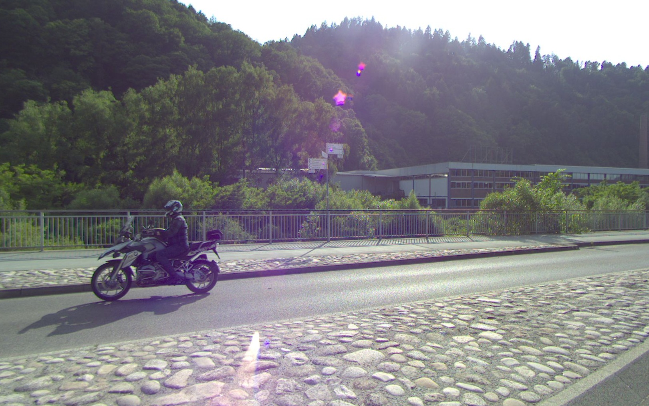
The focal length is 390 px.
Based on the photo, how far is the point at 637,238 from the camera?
19.5 metres

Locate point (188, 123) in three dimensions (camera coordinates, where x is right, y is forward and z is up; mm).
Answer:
(-23932, 68163, 13308)

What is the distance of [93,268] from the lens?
883cm

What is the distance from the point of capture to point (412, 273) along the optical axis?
9777 millimetres

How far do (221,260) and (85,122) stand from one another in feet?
221

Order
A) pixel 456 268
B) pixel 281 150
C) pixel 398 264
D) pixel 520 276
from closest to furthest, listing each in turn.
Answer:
pixel 520 276 → pixel 456 268 → pixel 398 264 → pixel 281 150

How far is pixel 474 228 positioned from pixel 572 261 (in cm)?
894

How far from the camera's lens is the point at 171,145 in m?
73.1

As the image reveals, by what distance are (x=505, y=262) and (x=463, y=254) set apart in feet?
5.31

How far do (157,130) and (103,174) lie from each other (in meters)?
11.9

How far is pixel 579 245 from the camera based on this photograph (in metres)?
16.5

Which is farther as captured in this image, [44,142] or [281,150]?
[281,150]

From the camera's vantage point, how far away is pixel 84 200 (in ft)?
127

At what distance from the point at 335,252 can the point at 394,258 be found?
1900 millimetres

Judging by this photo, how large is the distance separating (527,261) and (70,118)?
72.9 meters

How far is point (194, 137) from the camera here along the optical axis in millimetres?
64889

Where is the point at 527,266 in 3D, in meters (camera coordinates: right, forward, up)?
(5.44, 10.81, -1.64)

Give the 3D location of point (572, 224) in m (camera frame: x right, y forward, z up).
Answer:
(13.61, 22.24, -1.16)

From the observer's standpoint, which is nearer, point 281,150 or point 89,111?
point 89,111

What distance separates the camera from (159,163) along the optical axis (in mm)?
66401

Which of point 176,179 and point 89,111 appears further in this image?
point 89,111

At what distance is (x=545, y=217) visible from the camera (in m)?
21.6

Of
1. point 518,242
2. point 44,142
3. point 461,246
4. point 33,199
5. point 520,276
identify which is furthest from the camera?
point 44,142
